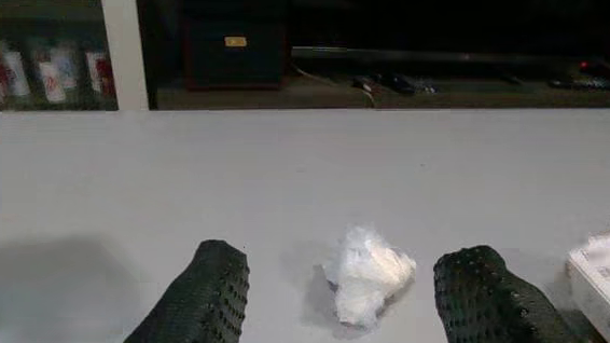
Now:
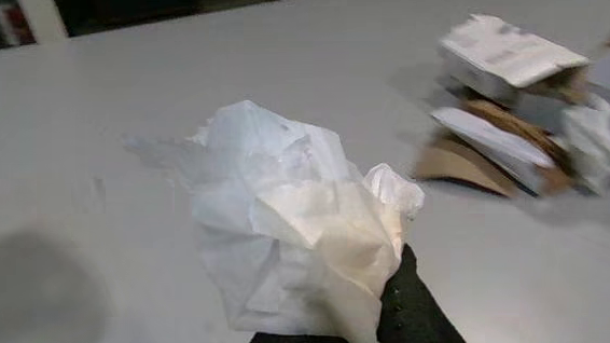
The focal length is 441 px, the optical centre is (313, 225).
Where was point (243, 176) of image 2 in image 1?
moved
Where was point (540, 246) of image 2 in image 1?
out of view
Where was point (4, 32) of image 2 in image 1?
[92, 78]
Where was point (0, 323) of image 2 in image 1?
out of view
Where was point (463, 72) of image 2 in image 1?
[598, 314]
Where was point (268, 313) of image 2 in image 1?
moved
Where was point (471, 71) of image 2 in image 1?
out of view
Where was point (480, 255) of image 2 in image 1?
out of view
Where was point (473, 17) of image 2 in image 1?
out of view
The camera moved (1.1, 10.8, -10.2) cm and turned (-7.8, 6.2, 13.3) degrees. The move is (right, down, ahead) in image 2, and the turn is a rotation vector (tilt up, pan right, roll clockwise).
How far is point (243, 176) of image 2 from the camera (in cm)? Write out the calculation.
Match in image 1: it moved, so can't triangulate
Estimated depth ≈ 7.4 cm
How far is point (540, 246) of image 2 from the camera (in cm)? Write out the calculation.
Match in image 1: out of view, so can't triangulate
Estimated depth ≈ 23.9 cm
